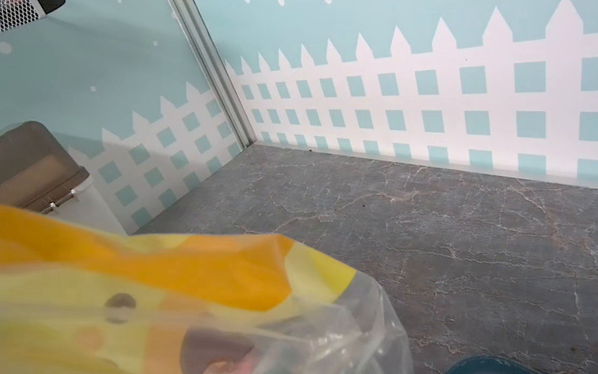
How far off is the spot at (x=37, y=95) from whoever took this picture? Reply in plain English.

The distance from the camera to the spot at (x=37, y=95) is 24.8 inches.

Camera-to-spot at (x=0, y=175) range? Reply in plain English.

Seen from the camera, the spot at (x=0, y=175) lies at a depth of 18.1 inches.

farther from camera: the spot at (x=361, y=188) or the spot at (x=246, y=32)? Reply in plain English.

Of the spot at (x=361, y=188) and the spot at (x=246, y=32), the one sitting further away is the spot at (x=246, y=32).

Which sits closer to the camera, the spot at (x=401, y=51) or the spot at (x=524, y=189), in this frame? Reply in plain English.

The spot at (x=401, y=51) and the spot at (x=524, y=189) differ in depth, and the closer of them is the spot at (x=524, y=189).

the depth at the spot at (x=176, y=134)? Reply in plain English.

The range from the camera to the spot at (x=176, y=134) is 30.6 inches.

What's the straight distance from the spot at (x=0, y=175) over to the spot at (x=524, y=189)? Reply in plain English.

The distance from the spot at (x=0, y=175) to the spot at (x=524, y=189) is 23.6 inches.

